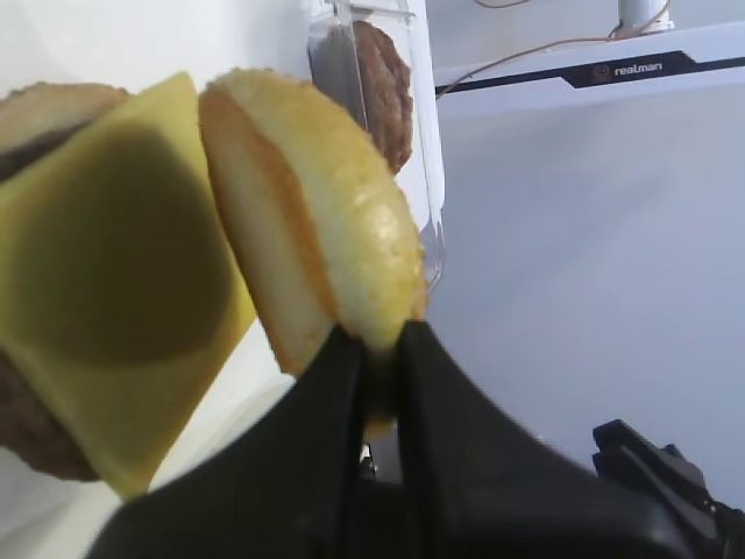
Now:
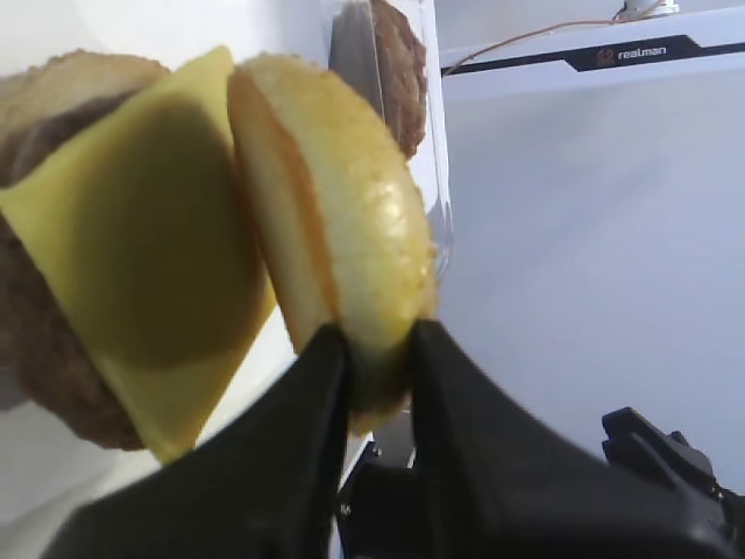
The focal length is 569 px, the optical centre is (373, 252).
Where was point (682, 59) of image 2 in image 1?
[679, 75]
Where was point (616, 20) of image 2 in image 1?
[612, 37]
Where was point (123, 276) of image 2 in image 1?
[76, 307]
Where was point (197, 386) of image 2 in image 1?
[157, 416]
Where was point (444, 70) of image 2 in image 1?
[441, 88]
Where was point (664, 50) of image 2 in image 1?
[659, 66]
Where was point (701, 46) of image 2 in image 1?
[696, 61]
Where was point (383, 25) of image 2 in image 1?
[365, 47]
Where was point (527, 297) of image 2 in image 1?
[531, 313]
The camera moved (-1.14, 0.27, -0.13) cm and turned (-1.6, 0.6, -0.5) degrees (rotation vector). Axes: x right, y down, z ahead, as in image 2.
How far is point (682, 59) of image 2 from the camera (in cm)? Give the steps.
Same point in image 1: (679, 75)
Lens distortion: small
With the camera's turn undone = (679, 75) rotated by (1.6, -0.6, 0.5) degrees = (676, 61)
Parallax in x = 676 - 682 = -6 px, too small to triangulate
Depth by eye ≈ 100.6 cm
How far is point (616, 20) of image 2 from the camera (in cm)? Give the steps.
Same point in image 1: (612, 37)
Lens distortion: small
With the camera's turn undone = (612, 37) rotated by (1.6, -0.6, 0.5) degrees = (610, 22)
Parallax in x = 610 - 616 = -6 px, too small to triangulate
Depth by eye ≈ 104.4 cm
